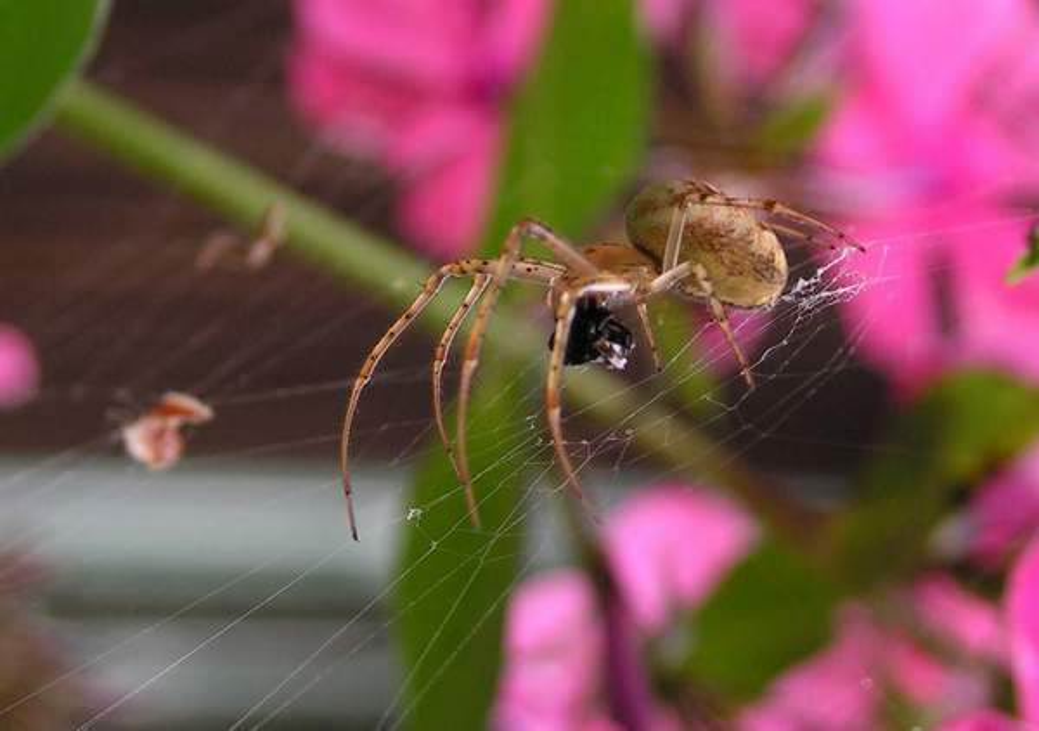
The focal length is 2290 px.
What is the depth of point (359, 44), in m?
0.142
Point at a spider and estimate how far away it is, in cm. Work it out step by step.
Location: (600, 284)
Edge pixels: (345, 420), (797, 212)
Size in pixels = √((797 − 345)² + (420 − 212)²) = 498 px
True size ≈ 1.8 cm
Depth = focal length × true size ÷ size in pixels = 2290 × 1.8 ÷ 498 = 8.3 cm
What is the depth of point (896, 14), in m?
0.133
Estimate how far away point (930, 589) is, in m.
0.128
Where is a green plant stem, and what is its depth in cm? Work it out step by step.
Location: (393, 279)
Edge pixels: (66, 92), (809, 534)
Size in pixels = √((809 − 66)² + (534 − 92)²) = 865 px
True size ≈ 4.9 cm
Depth = focal length × true size ÷ size in pixels = 2290 × 4.9 ÷ 865 = 13.0 cm
